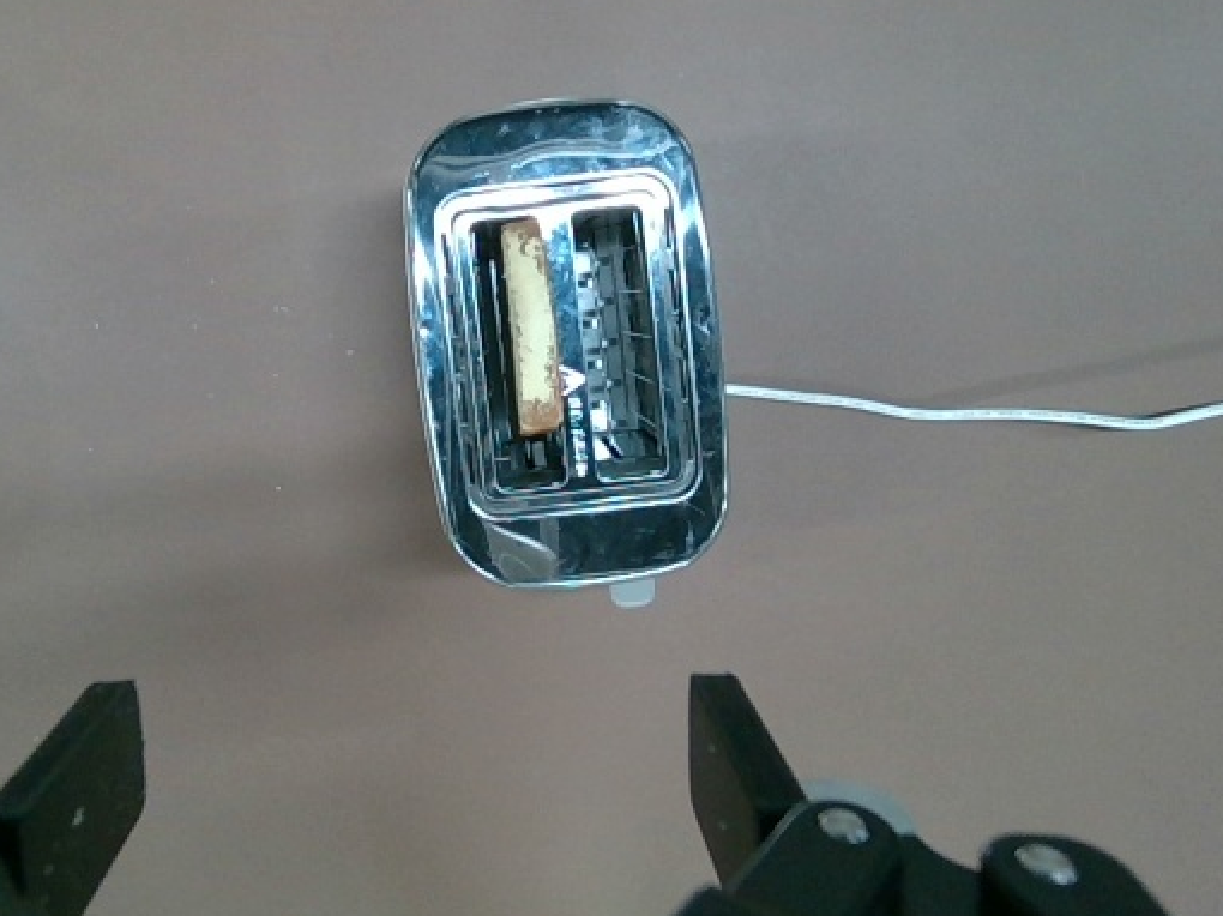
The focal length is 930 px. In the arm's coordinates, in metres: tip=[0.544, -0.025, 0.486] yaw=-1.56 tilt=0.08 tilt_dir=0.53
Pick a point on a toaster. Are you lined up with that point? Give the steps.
Toaster: at (559, 262)
Spot straight below the gripper: (477, 444)
Gap right in the image ~ 0.043 m
Gap up in the image ~ 0.095 m
Image right, in the arm's axes = (cos(yaw), sin(yaw)) = (cos(-1.56), sin(-1.56)) = (0.011, -1.000)
Image up, in the arm's axes = (-sin(yaw), cos(yaw)) = (1.000, 0.011)
Move = gap right * image right + gap up * image up = 0.043 * (0.011, -1.000) + 0.095 * (1.000, 0.011) = (0.095, -0.042) m
Goal = tip + move = (0.544, -0.025) + (0.095, -0.042) = (0.639, -0.067) m
Length of the move = sqrt(0.095**2 + (-0.042)**2) = 0.104 m
Lined up (within 0.02 m)? 0.104 >= 0.02, so no
